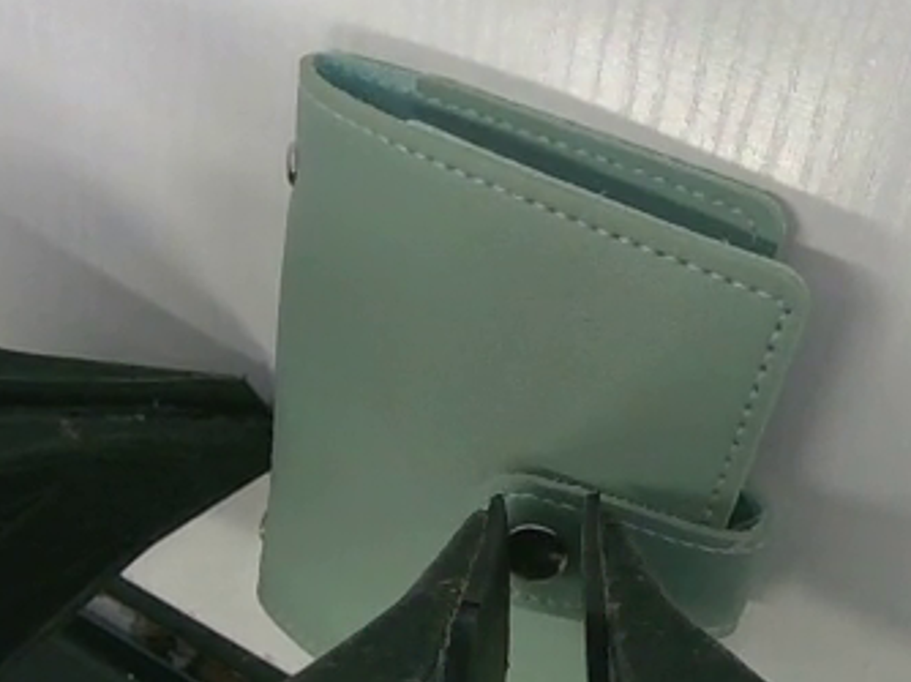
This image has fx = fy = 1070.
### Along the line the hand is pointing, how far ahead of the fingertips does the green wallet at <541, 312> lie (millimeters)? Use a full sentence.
The green wallet at <541, 312> lies ahead of the gripper tips, along the gripper axis, by 19 mm.

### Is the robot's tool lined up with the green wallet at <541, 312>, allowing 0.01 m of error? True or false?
False.

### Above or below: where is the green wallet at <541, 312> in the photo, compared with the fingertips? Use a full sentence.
In the photo, the green wallet at <541, 312> is above the fingertips.

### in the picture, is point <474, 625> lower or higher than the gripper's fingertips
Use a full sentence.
In the picture, point <474, 625> appears lower than the gripper's fingertips.

